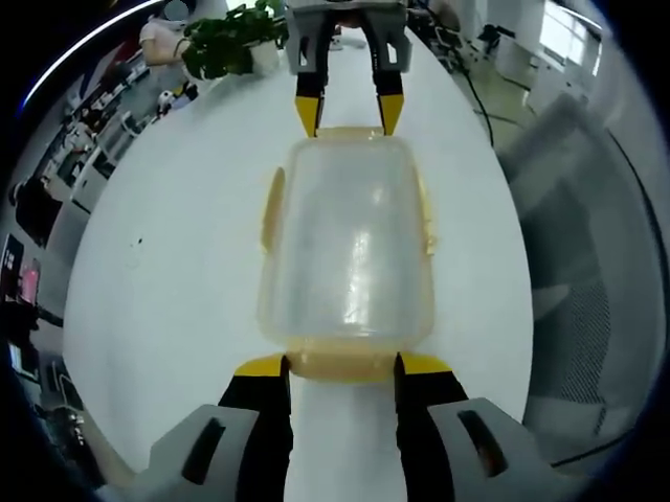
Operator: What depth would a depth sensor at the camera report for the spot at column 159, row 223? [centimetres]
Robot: 28.7 cm
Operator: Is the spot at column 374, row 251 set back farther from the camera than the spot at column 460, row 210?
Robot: nope
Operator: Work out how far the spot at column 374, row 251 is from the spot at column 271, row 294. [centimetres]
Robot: 10.2 cm
